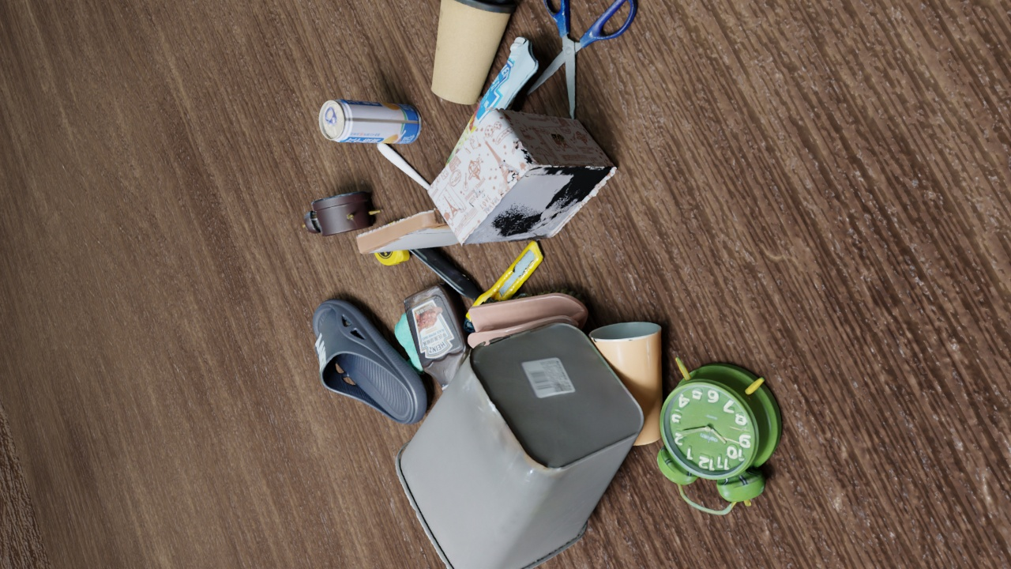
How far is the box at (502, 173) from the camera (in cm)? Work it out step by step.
Opposite edges: (358, 245), (614, 167)
Physical size parallel to the image plane ≈ 30.6 cm
Size in the image = sqrt((614 - 358)^2 + (245 - 167)^2) = 268 px
Focal length ≈ 720 px
Depth = focal length * physical size / size in the image = 720 * 30.6 / 268 = 82.2 cm
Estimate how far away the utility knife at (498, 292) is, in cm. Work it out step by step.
Opposite edges: (540, 248), (464, 328)
Physical size parallel to the image plane ≈ 14.0 cm
Size in the image = sqrt((540 - 464)^2 + (328 - 248)^2) = 110 px
Depth = focal length * physical size / size in the image = 720 * 14.0 / 110 = 91.6 cm
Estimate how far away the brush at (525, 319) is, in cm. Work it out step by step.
Opposite edges: (467, 336), (588, 314)
Physical size parallel to the image plane ≈ 14.6 cm
Size in the image = sqrt((588 - 467)^2 + (336 - 314)^2) = 123 px
Depth = focal length * physical size / size in the image = 720 * 14.6 / 123 = 85.5 cm
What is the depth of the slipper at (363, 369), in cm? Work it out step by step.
Opposite edges: (315, 309), (417, 422)
Physical size parallel to the image plane ≈ 22.3 cm
Size in the image = sqrt((417 - 315)^2 + (422 - 309)^2) = 152 px
Depth = focal length * physical size / size in the image = 720 * 22.3 / 152 = 105.6 cm
